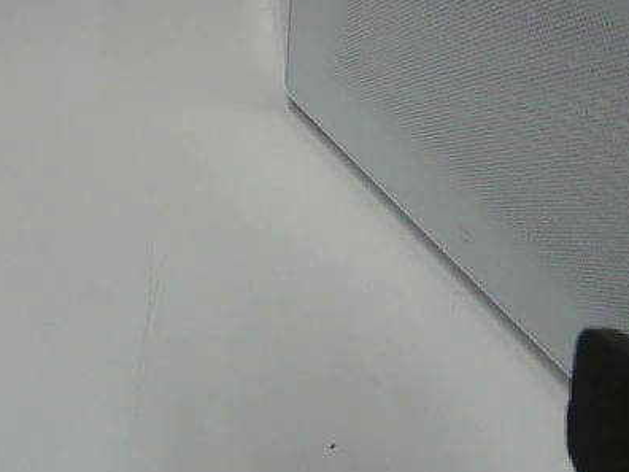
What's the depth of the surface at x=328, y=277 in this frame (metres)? The surface at x=328, y=277 sits about 0.453 metres away.
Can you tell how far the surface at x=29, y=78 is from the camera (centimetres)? That's 55.0 centimetres.
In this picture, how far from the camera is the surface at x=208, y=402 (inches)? I'd estimate 15.7 inches.
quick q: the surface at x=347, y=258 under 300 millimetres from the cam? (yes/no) No.
